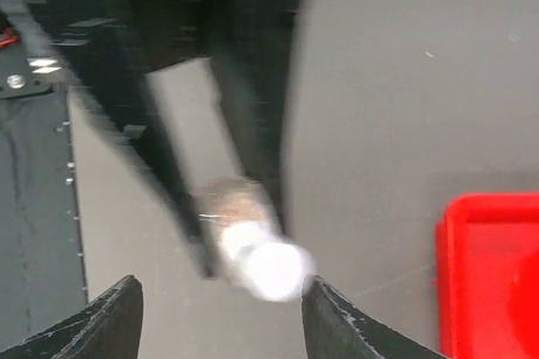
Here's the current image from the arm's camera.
How far does the hand need to go straight ahead to be even with the red tray at pixel column 519, row 259?
1. 7in 2. 15in
=> 1
does the gripper need to shift left to line up with the small bottle at pixel column 263, row 262
1. Yes 2. No
=> 2
Should the TCP slide left or right to align with the red tray at pixel column 519, row 259?
1. right 2. left
=> 1
Estimate depth: the small bottle at pixel column 263, row 262.
1. 4in 2. 8in
=> 1
